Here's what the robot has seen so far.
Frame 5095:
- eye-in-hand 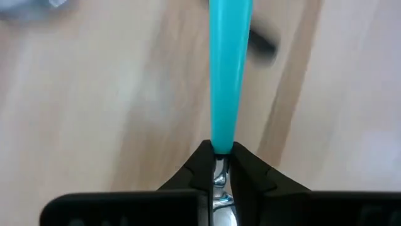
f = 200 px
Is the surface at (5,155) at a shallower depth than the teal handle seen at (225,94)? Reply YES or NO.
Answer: NO
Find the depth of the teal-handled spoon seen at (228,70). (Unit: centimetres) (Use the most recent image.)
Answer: Close to 7.0cm.
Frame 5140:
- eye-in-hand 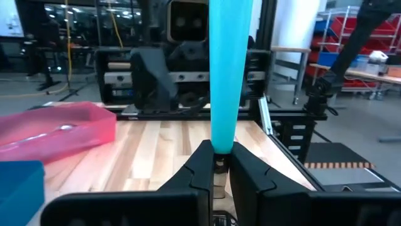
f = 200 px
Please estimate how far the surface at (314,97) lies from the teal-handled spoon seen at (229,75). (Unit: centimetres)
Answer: Close to 76.7cm.
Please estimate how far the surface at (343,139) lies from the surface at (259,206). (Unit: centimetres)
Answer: Somewhere around 320.1cm.
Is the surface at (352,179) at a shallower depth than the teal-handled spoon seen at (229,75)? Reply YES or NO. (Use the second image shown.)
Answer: NO
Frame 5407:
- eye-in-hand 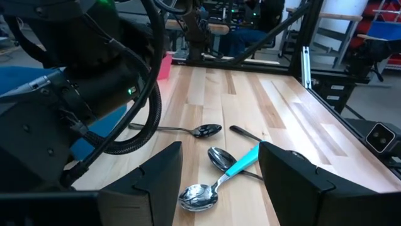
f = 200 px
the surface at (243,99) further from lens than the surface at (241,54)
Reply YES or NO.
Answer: NO
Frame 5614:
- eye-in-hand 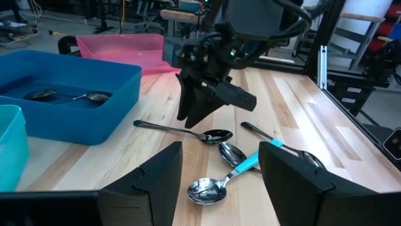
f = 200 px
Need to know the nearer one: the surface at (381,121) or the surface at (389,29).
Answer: The surface at (381,121) is in front.
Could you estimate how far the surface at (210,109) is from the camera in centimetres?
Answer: Roughly 31.4cm.
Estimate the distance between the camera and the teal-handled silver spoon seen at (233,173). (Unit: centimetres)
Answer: About 27.1cm from the camera.
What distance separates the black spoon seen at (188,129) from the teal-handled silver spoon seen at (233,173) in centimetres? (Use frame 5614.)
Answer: Somewhere around 12.1cm.
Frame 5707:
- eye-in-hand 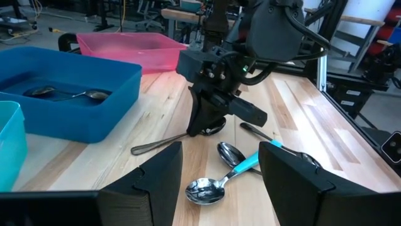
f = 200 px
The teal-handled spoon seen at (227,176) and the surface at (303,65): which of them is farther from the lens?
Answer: My answer is the surface at (303,65).
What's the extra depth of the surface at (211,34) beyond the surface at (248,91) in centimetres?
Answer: 15.1cm farther.
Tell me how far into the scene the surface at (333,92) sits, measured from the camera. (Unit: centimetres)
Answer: The camera is 72.4cm from the surface at (333,92).
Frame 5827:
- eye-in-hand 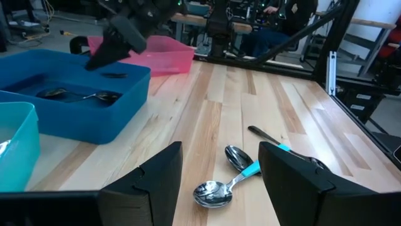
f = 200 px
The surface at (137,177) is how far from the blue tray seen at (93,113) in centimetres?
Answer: 23.8cm or so.
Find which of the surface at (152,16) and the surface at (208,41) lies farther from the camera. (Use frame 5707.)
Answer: Farther: the surface at (152,16)
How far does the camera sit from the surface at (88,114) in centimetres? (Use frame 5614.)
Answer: Depth: 26.5cm.
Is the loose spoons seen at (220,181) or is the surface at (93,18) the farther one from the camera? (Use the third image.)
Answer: The loose spoons seen at (220,181), I'd say.
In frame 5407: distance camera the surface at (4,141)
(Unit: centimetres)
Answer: The surface at (4,141) sits about 9.9cm away.
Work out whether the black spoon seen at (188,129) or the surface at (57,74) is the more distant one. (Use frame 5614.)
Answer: I think the surface at (57,74).
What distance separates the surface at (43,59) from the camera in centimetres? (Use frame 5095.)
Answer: Depth: 13.1cm.
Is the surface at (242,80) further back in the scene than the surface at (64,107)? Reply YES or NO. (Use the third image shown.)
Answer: YES
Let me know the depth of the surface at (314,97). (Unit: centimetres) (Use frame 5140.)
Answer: Close to 72.6cm.
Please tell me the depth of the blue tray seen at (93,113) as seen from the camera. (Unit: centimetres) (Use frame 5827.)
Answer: 27.0cm from the camera.
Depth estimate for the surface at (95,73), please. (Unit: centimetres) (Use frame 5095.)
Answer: Around 13.0cm.
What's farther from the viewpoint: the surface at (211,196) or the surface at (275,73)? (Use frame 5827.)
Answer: The surface at (275,73), by depth.
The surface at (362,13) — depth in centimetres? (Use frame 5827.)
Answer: Close to 338.5cm.
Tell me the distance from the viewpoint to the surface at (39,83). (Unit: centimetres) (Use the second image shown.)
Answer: The camera is 384.5cm from the surface at (39,83).
